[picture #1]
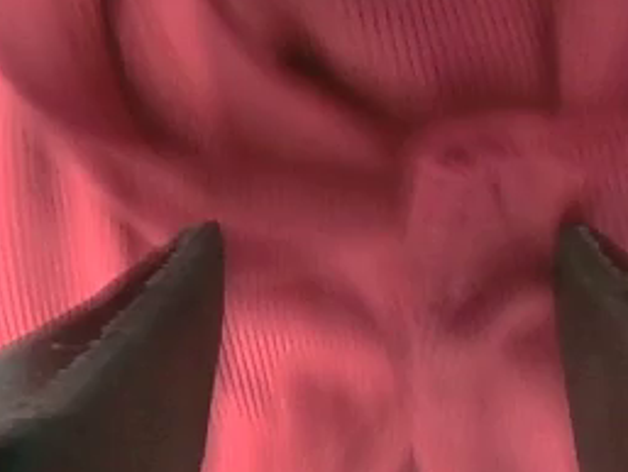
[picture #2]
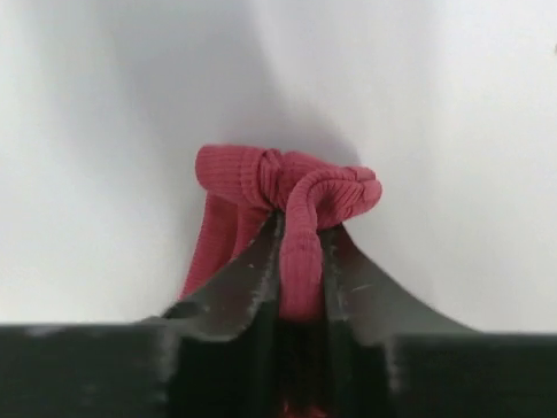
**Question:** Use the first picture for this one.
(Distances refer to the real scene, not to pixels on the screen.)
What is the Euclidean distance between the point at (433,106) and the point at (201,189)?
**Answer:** 4.7 cm

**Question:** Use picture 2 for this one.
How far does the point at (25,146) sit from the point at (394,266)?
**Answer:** 14.8 cm

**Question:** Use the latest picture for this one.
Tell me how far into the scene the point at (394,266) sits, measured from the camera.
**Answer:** 17.2 cm

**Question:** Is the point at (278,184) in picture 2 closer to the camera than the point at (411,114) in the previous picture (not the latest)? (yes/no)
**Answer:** yes

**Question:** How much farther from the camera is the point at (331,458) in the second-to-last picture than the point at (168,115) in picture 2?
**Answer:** 2.7 cm

